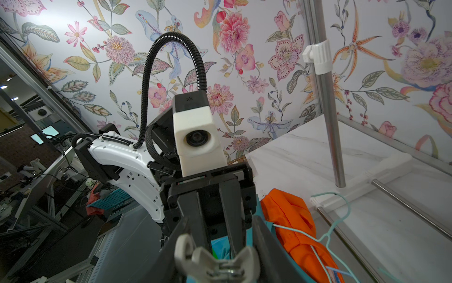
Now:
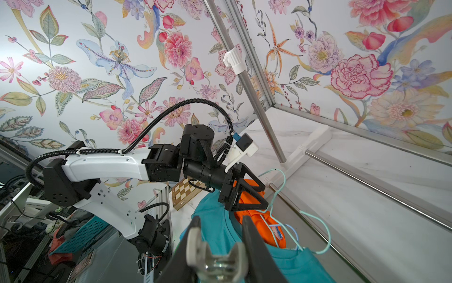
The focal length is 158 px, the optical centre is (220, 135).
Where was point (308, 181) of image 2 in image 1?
[370, 218]
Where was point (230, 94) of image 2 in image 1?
[279, 91]
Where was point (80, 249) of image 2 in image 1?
[111, 208]
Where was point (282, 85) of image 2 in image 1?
[347, 92]
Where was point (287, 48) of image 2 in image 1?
[372, 47]
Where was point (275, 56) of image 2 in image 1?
[349, 56]
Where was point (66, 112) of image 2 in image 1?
[117, 83]
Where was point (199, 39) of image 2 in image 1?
[259, 24]
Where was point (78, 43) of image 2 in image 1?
[137, 14]
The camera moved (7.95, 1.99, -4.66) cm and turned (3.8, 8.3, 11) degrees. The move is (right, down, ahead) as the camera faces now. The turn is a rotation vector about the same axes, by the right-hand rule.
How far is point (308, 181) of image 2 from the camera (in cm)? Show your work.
Same point in image 1: (370, 218)
Lens distortion: small, but non-square pixels can throw off triangulation
Depth by eye ≈ 47.8 cm
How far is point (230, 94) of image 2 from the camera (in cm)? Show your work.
Same point in image 1: (279, 91)
Lens distortion: small
With the camera's turn undone = (279, 91) rotated by (-3.8, -8.3, -11) degrees = (246, 96)
Parallax in x = 246 − 230 = 16 px
Pixels from centre = 246 − 220 = 26 px
Depth = (focal length × move right − pixels from centre × move ahead) ÷ parallax = (158 × 7.95 − 26 × (-4.66)) ÷ 16 = (1256.1 − (-121.16)) ÷ 16 = 1377.26 ÷ 16 = 86.1 cm
